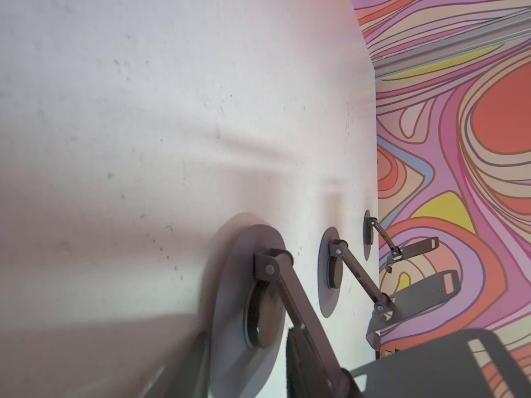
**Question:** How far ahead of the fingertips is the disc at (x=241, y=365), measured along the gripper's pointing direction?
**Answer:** 0.9 centimetres

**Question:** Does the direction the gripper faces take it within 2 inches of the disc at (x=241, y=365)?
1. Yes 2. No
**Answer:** 1. Yes

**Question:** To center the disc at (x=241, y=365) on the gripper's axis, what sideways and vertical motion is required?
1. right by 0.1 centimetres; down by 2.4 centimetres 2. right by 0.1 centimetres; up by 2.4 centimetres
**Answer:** 1. right by 0.1 centimetres; down by 2.4 centimetres

